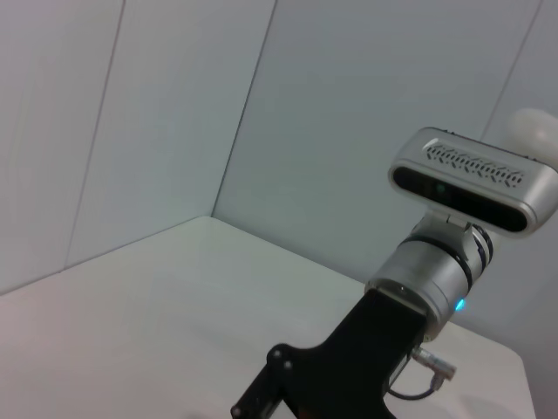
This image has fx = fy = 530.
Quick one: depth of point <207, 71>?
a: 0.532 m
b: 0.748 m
b
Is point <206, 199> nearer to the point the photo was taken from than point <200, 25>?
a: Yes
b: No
b
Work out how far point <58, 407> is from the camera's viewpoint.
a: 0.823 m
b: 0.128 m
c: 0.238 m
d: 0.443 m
d
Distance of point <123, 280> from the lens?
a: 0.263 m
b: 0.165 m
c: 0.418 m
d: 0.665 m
d
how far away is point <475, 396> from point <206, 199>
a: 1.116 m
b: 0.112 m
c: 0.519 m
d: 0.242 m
c
